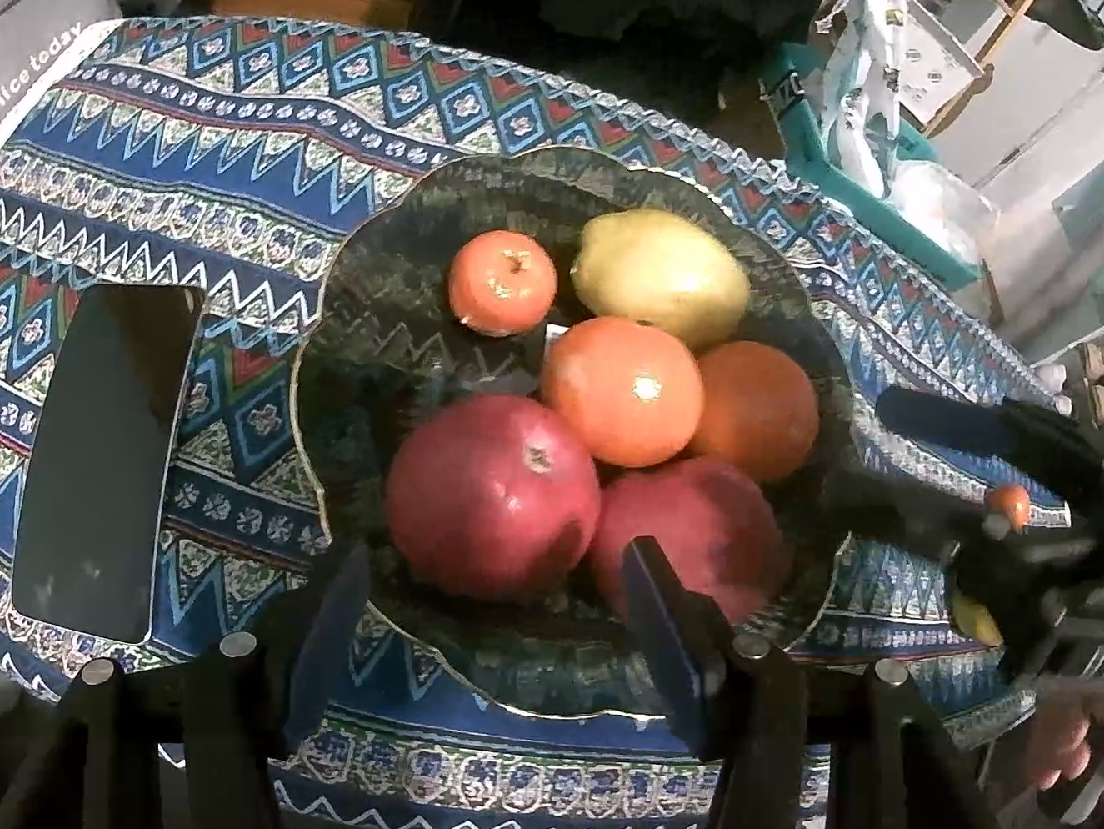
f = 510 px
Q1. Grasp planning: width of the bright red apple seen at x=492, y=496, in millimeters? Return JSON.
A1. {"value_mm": 70}

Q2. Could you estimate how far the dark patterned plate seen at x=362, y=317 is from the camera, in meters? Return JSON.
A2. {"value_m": 0.228}

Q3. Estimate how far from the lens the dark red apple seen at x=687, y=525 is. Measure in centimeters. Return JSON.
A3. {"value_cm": 15.6}

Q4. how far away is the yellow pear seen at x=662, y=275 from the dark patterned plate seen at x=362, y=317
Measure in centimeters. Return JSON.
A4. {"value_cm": 13.4}

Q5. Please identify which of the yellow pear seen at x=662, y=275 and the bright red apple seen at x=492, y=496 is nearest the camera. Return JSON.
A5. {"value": "bright red apple"}

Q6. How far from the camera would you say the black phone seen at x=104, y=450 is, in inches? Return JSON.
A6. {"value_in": 6.6}

